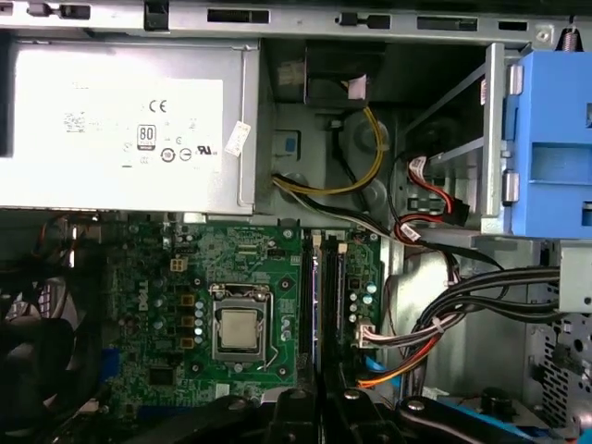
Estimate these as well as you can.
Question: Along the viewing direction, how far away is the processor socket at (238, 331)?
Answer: roughly 31 cm

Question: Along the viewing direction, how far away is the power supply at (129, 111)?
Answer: roughly 17 cm

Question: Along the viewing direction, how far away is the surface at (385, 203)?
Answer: roughly 32 cm

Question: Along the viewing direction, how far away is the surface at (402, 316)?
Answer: roughly 33 cm

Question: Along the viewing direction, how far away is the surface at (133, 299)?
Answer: roughly 31 cm

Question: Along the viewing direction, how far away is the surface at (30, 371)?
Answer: roughly 20 cm

